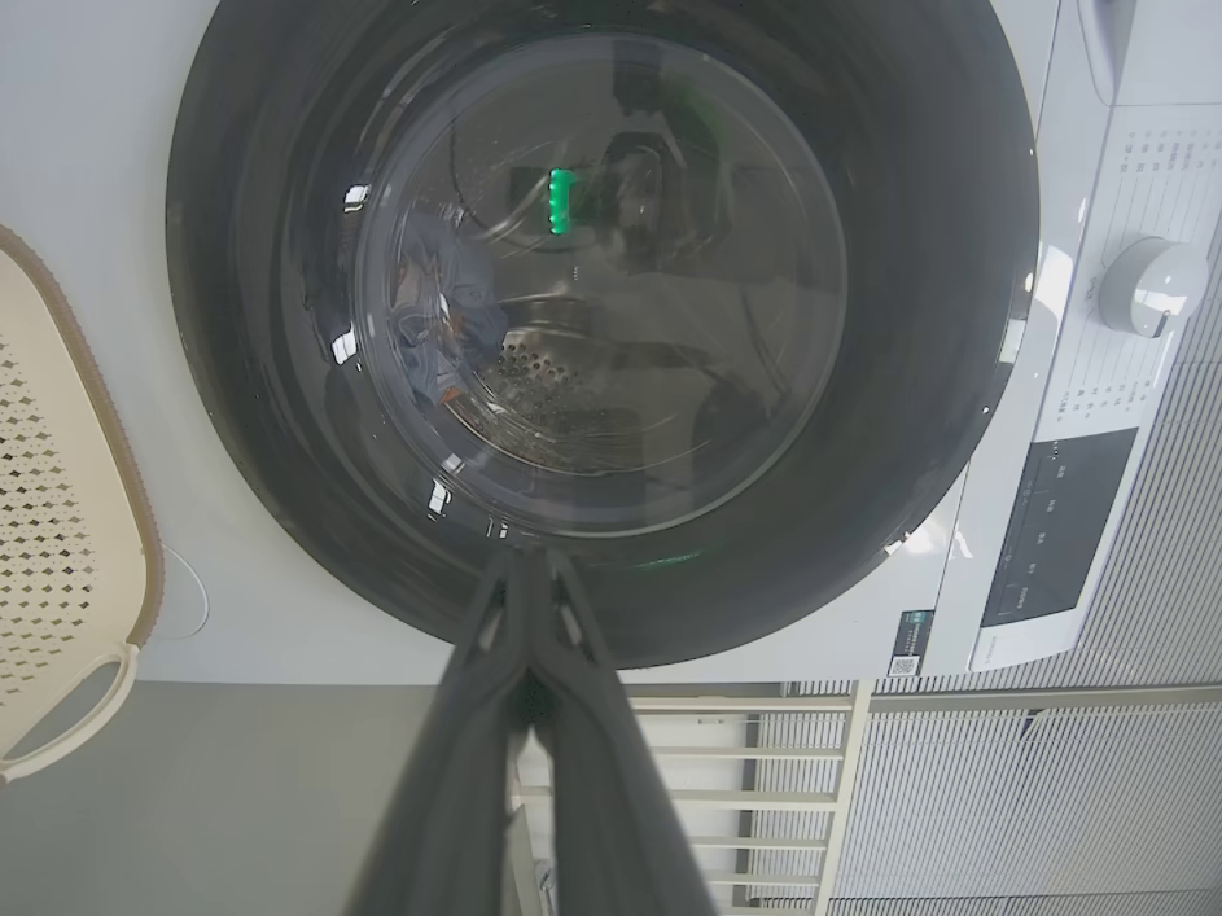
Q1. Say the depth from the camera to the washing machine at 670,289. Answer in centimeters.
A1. 37.4 cm.

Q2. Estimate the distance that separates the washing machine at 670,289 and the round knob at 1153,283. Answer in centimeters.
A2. 27.9 cm.

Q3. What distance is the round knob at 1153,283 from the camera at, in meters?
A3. 0.350 m.

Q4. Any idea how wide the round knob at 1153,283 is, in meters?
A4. 0.054 m.

